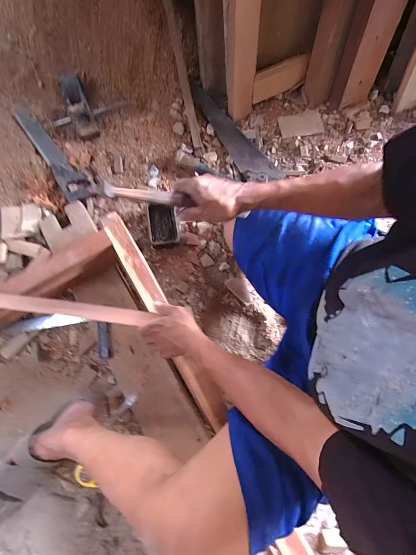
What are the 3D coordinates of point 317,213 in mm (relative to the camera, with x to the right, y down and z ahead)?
(186, -109, 465)

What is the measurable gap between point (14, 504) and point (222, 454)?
55.8 cm

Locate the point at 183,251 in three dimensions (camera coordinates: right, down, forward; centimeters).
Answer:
(-7.1, -7.4, 78.5)

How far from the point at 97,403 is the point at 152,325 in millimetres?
317

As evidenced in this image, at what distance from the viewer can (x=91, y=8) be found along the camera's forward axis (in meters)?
0.821

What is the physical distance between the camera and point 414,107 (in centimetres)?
86.7

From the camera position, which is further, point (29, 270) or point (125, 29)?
point (125, 29)

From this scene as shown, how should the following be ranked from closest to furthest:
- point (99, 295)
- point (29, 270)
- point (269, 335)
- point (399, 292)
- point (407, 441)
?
point (407, 441), point (399, 292), point (29, 270), point (99, 295), point (269, 335)

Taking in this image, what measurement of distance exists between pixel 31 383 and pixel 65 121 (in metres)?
0.746

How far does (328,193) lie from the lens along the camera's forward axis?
1.409 ft

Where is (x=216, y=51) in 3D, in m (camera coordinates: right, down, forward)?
(0.025, -0.670, 0.810)

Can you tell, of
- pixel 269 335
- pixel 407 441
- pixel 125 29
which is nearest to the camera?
pixel 407 441

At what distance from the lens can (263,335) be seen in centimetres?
76.1

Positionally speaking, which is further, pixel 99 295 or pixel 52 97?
pixel 52 97

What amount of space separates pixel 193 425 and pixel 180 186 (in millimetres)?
538

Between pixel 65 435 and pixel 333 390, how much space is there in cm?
57.2

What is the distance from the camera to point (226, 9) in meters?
0.673

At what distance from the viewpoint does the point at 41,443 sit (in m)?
0.600

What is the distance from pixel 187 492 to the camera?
381mm

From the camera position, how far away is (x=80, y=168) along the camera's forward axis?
80.2cm

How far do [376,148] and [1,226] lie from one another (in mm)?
1148

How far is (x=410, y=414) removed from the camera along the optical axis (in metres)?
0.215
